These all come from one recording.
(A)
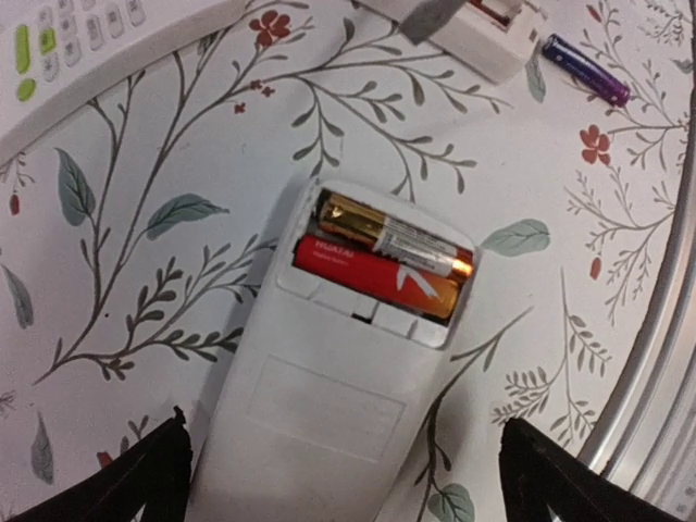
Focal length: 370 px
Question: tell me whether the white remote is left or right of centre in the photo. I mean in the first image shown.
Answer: left

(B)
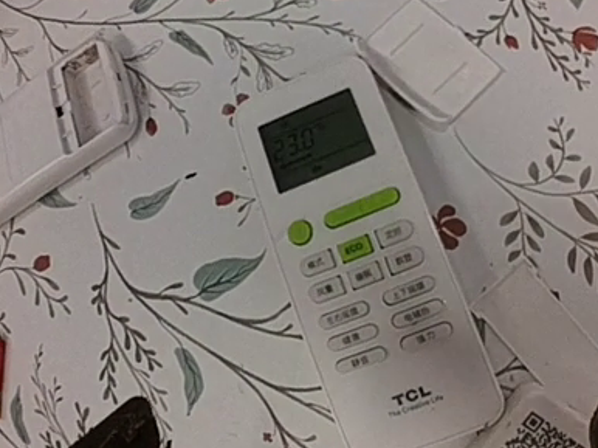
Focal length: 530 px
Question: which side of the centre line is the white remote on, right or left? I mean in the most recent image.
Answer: right

